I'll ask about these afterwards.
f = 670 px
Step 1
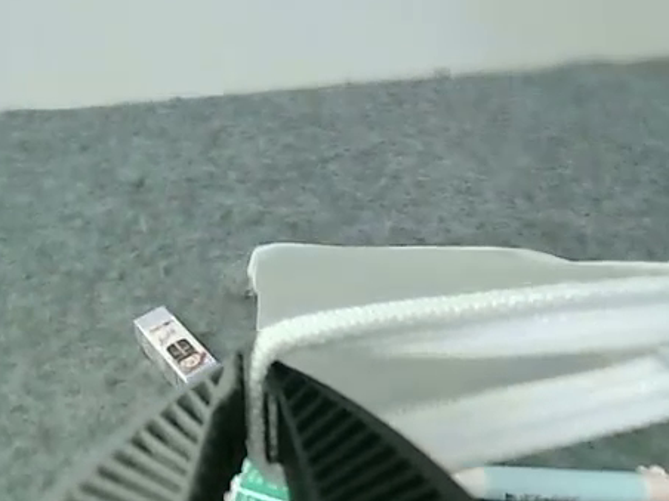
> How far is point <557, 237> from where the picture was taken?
389 millimeters
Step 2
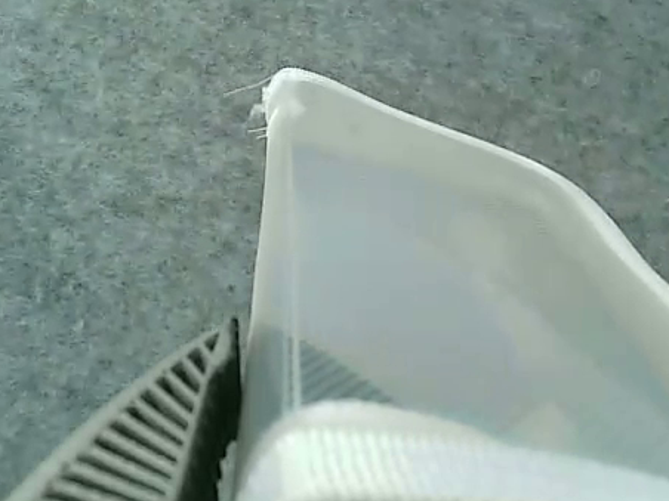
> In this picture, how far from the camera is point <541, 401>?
224 millimeters
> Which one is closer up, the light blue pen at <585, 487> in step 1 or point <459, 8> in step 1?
The light blue pen at <585, 487> in step 1
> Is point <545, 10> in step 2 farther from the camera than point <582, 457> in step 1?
Yes
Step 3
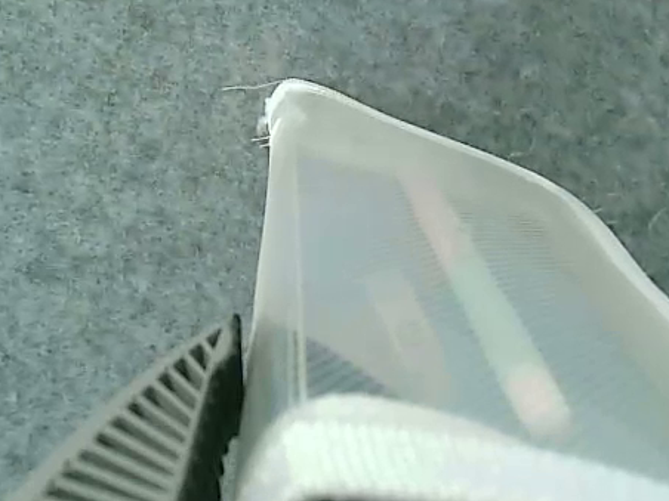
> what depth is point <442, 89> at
299 millimeters
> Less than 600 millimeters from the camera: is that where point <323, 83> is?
Yes
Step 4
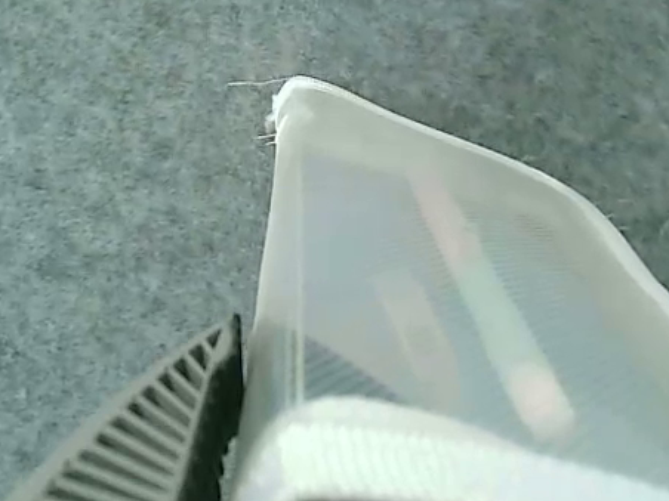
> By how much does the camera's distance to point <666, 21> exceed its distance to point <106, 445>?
229 millimeters
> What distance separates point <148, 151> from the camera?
270 millimeters
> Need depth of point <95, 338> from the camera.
257 millimeters
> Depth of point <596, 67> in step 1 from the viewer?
566 millimeters
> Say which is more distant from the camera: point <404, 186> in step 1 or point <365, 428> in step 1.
Point <404, 186> in step 1
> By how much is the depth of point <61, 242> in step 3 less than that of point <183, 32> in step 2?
42 millimeters
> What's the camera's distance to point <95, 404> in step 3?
253 millimeters
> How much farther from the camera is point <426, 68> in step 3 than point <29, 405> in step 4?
49 millimeters
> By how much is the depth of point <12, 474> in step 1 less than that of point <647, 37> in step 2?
105 millimeters
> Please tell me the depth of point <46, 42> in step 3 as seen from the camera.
268 millimeters
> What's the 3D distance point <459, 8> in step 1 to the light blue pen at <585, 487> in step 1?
381 millimeters
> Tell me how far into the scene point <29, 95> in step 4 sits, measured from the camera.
264 millimeters
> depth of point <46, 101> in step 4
265 millimeters
